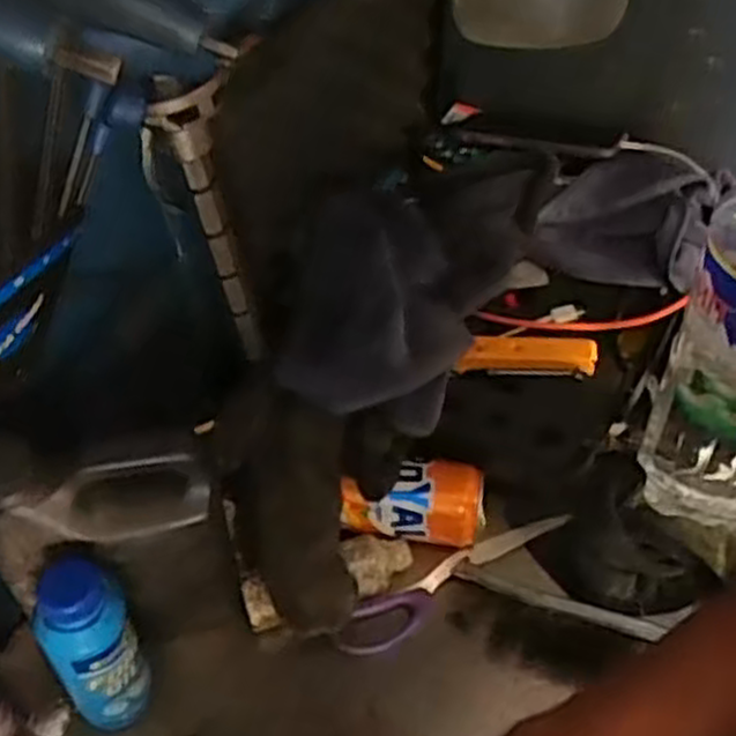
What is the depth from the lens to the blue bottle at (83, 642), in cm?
49.3
